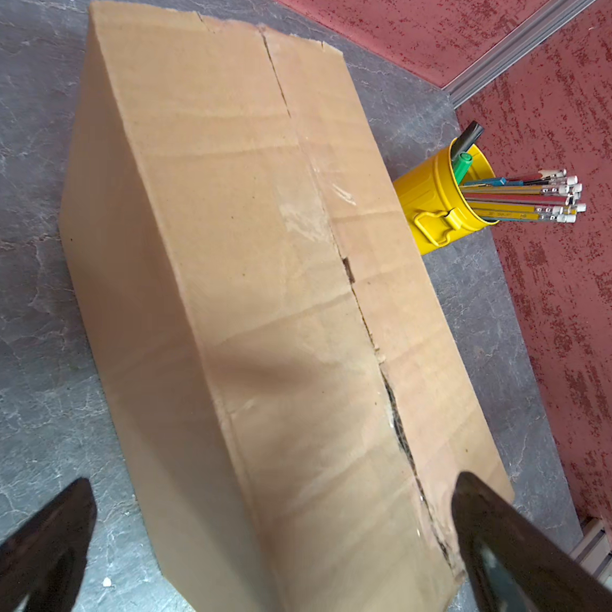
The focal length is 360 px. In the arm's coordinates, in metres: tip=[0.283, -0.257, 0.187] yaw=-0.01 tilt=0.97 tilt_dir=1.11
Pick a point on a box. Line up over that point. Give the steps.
Box: at (297, 415)
Spot straight below the gripper: (237, 490)
Error right in the picture: about 0.018 m
Error up in the picture: about 0.020 m
Picture right, in the arm's axes = (cos(yaw), sin(yaw)) = (cos(-0.01), sin(-0.01)) = (1.000, -0.010)
Picture up, in the arm's axes = (-sin(yaw), cos(yaw)) = (0.010, 1.000)
Move = error right * picture right + error up * picture up = 0.018 * (1.000, -0.010) + 0.020 * (0.010, 1.000) = (0.018, 0.020) m
Goal = tip + move = (0.283, -0.257) + (0.018, 0.020) = (0.301, -0.237) m
Length of the move = sqrt(0.018^2 + 0.020^2) = 0.027 m
Already lined up (within 0.02 m)? 0.027 >= 0.02, so no
